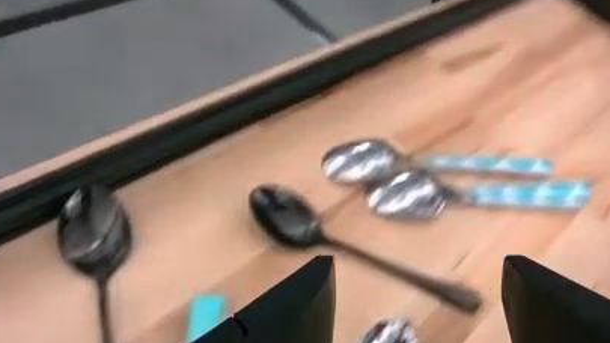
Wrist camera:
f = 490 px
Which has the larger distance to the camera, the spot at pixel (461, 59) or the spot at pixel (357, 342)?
The spot at pixel (461, 59) is the more distant one.
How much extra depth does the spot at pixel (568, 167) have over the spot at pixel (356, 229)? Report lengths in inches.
By about 2.8 inches.
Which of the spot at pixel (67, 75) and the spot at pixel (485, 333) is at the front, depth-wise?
The nearer one is the spot at pixel (485, 333).
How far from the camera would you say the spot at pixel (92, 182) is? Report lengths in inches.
Maybe 12.7 inches.
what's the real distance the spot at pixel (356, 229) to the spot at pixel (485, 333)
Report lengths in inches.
Roughly 4.4 inches in a straight line.
